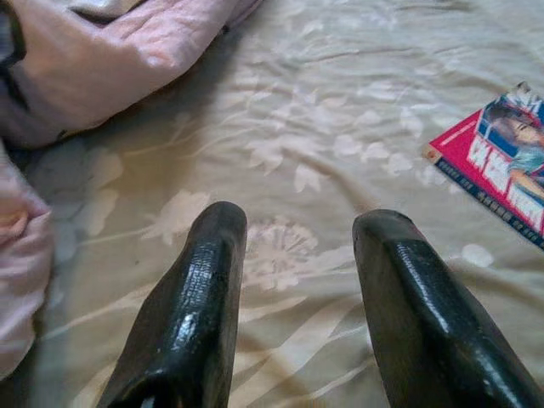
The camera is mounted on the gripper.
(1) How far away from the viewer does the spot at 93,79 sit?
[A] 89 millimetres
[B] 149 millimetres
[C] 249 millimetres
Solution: [C] 249 millimetres
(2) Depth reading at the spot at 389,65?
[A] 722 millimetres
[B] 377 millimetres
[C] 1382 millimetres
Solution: [B] 377 millimetres
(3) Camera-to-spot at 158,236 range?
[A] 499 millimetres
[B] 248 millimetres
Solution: [B] 248 millimetres
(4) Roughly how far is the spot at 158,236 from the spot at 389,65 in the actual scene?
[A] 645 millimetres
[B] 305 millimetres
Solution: [B] 305 millimetres
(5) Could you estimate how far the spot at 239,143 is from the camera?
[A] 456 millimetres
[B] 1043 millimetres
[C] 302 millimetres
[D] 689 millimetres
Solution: [C] 302 millimetres
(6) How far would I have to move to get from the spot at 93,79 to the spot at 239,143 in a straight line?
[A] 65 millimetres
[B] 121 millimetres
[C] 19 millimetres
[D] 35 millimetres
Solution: [B] 121 millimetres
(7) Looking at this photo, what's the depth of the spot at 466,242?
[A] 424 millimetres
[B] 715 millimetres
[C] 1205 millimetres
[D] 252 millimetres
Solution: [D] 252 millimetres
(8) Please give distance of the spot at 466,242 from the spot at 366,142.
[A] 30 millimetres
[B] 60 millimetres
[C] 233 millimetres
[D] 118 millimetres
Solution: [D] 118 millimetres
